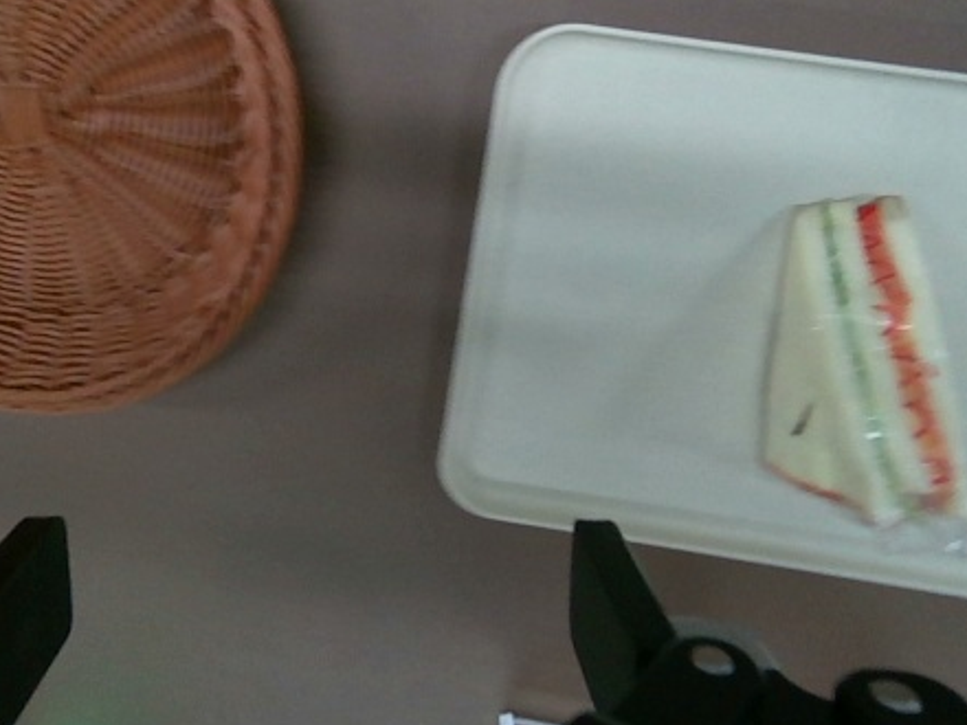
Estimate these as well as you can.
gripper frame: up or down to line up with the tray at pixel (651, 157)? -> up
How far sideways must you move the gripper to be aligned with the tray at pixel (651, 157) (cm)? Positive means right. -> 13.8
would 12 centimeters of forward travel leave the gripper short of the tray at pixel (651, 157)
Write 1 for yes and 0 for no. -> 1
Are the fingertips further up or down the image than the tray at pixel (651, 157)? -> down
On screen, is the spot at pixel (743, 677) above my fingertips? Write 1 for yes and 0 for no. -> 0
